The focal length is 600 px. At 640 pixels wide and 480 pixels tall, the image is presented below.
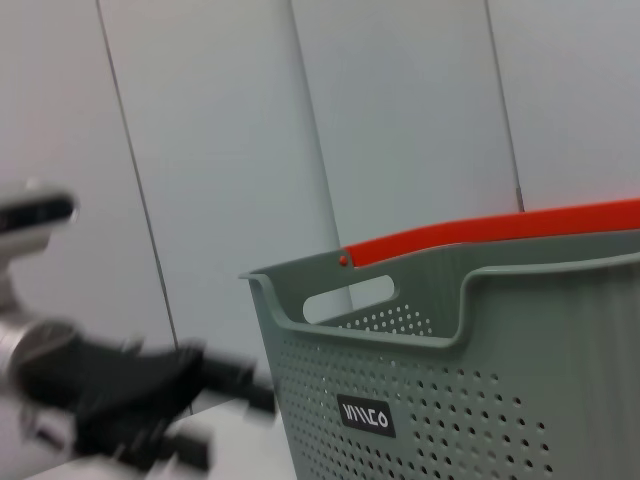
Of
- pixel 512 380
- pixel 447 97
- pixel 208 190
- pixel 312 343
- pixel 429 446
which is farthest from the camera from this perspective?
pixel 208 190

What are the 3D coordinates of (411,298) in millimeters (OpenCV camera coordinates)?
(88, 56, 619)

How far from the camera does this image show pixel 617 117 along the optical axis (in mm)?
483

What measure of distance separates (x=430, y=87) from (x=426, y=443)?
0.44m

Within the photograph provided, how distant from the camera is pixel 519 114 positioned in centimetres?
57.0

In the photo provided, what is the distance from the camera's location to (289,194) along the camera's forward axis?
0.92m

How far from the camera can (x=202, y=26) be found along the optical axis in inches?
34.00

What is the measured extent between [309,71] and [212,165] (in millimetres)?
201

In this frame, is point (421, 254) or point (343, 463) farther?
point (421, 254)

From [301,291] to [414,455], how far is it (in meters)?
0.23

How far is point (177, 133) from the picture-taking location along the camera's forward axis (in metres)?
0.85

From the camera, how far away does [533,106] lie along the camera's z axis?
1.818 ft

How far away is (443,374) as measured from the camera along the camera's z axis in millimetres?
318

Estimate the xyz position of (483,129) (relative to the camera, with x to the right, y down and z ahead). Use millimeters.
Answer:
(159, -116, 615)

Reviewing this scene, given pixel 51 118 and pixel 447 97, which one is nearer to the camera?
pixel 447 97

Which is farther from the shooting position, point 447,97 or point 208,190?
point 208,190

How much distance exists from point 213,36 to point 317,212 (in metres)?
0.30

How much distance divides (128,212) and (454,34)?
18.65 inches

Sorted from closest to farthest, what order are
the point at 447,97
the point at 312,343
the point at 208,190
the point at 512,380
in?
the point at 512,380 < the point at 312,343 < the point at 447,97 < the point at 208,190

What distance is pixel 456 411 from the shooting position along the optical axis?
0.32 metres

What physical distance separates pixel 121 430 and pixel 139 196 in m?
0.53

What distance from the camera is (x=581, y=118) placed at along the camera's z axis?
51.2 centimetres

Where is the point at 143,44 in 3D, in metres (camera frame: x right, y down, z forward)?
(-0.247, -0.270, 0.828)
